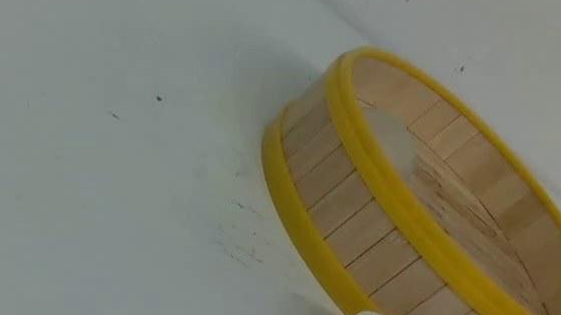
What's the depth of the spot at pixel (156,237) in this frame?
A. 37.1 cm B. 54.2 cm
A
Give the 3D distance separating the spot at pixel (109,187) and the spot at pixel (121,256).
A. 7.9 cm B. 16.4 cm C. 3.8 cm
C
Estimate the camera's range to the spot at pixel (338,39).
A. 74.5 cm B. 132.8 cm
A
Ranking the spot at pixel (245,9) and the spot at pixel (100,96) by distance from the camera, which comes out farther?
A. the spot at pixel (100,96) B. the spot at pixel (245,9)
B
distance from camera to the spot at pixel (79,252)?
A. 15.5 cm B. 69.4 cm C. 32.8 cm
C
